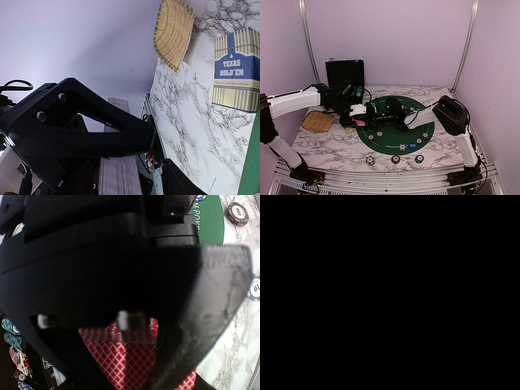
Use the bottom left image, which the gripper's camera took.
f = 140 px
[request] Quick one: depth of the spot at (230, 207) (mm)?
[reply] 152
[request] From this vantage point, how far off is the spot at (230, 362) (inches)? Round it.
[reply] 7
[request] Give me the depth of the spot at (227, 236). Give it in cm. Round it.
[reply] 17
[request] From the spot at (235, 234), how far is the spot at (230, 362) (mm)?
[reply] 218
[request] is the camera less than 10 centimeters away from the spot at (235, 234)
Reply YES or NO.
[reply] NO
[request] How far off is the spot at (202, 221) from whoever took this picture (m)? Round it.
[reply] 0.18
